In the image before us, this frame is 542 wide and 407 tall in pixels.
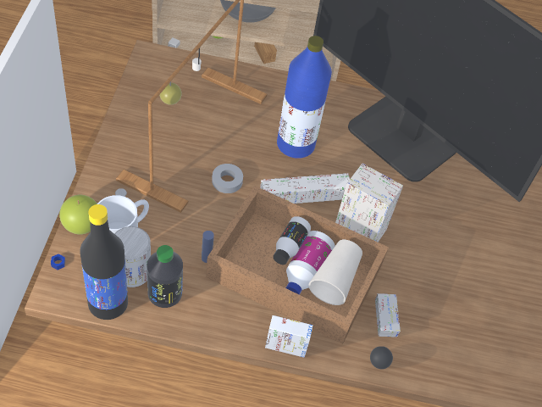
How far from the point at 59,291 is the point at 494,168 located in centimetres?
92.0

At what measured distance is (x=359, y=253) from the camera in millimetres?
1632

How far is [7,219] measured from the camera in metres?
2.006

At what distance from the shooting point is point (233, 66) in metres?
2.012

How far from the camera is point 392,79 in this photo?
6.044ft

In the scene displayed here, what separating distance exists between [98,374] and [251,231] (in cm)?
70.2

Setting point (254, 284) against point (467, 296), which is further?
point (467, 296)

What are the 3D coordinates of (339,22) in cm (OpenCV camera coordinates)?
(15.3, -40.7, 187.6)

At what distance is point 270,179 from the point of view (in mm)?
1765

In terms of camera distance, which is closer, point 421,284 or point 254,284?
point 254,284

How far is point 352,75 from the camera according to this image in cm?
289.6

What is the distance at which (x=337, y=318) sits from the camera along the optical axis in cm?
155.1

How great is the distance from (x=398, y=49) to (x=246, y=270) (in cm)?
58.6

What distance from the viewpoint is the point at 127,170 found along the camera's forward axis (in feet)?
5.891

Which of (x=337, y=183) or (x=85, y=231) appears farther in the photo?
(x=337, y=183)

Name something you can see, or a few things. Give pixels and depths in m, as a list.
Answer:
- bottle [304,100]: 1.714 m

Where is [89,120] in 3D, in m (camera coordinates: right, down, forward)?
(-0.578, -0.263, 2.654)

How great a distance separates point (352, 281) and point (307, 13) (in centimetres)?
137.2
